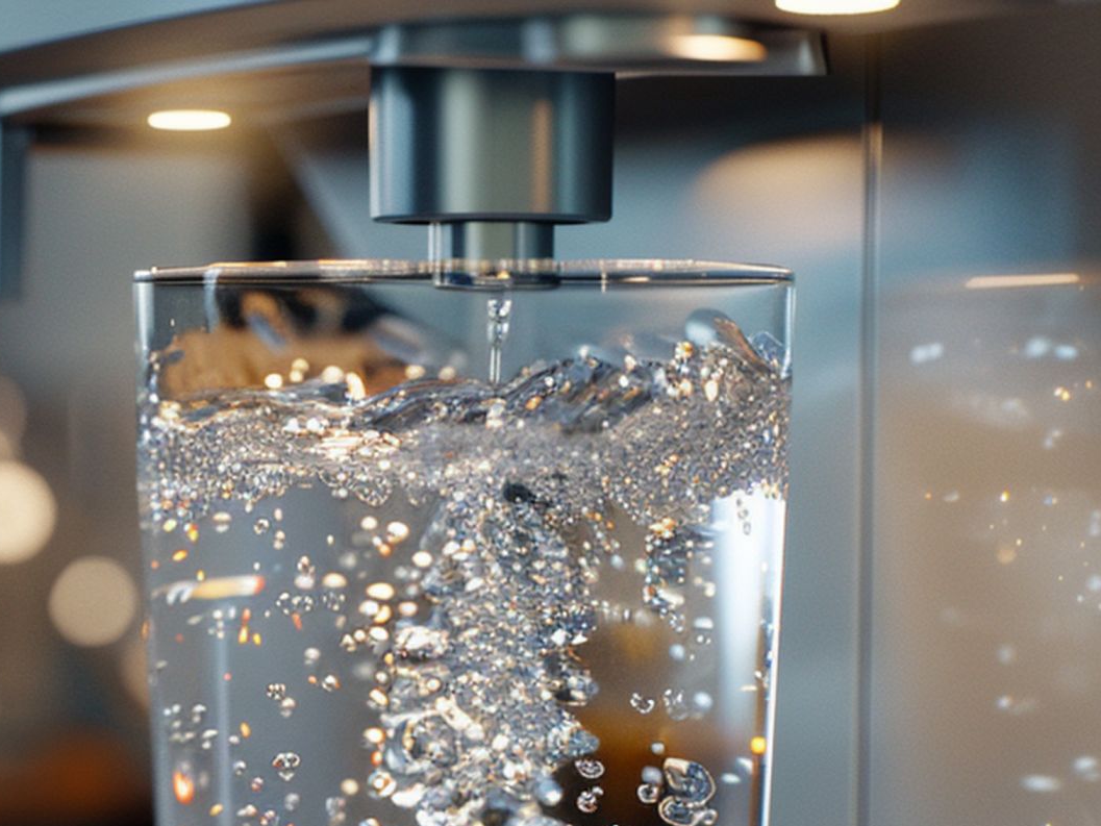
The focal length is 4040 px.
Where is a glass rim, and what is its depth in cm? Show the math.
Pixel: (483, 272)
Edges: (135, 272), (792, 272)
Size in pixels = 792 − 135 = 657 px
Physical size ≈ 8.3 cm
Depth = focal length × physical size / size in pixels = 4040 × 8.3 / 657 = 51.0 cm
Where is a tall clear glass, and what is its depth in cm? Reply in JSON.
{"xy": [461, 797], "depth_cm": 51.6}
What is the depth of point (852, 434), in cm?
59.7
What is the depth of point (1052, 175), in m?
0.557
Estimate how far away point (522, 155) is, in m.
0.529
